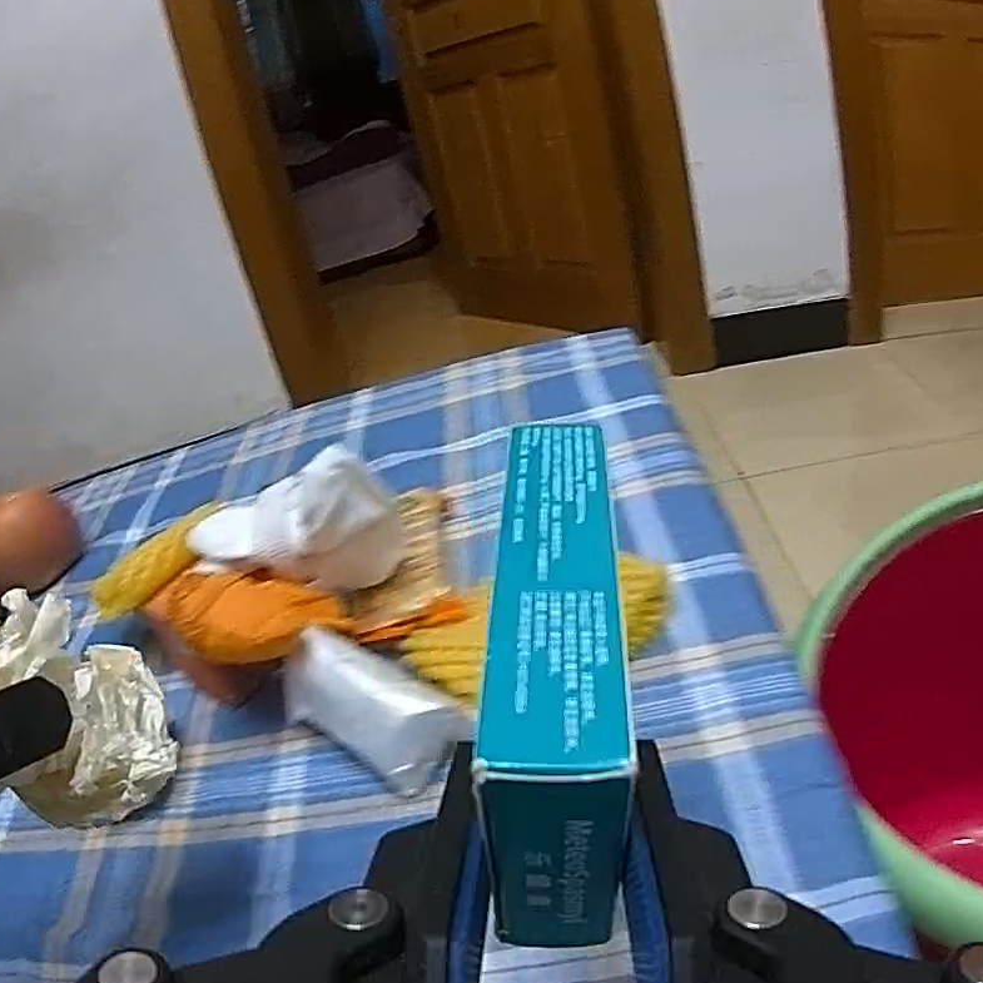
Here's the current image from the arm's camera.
need width of the box seen at (557, 748)
No need to be exact.
Answer: 0.02 m.
What depth would a depth sensor at the camera report for the large round orange-tan fruit seen at (21, 539)? No need to be exact.
Answer: 0.39 m.
